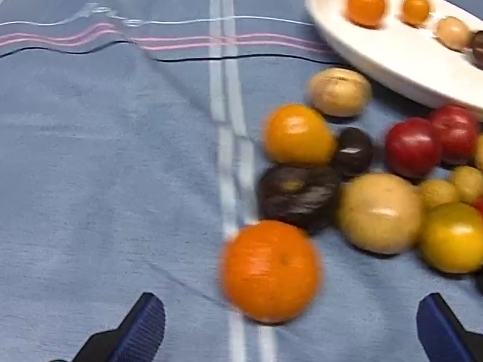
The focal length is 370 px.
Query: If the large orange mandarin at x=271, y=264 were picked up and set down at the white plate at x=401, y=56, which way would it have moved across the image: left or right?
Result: right
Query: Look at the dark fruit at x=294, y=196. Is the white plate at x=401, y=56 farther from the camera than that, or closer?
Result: farther
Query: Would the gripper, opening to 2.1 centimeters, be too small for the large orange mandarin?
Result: Yes.
